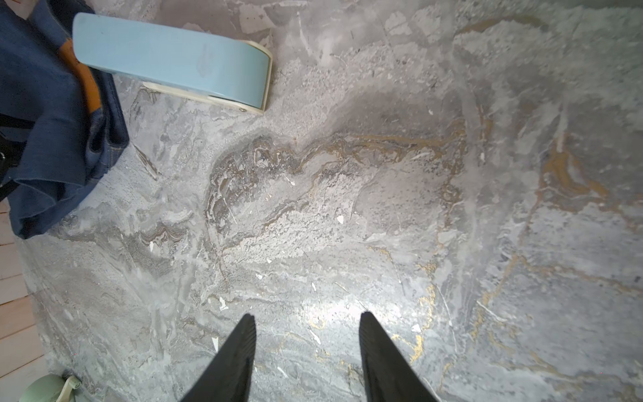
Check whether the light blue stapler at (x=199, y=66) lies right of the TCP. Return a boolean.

False

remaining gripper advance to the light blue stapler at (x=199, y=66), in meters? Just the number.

0.101

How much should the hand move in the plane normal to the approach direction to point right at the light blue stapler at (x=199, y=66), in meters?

left: 0.072, up: 0.094

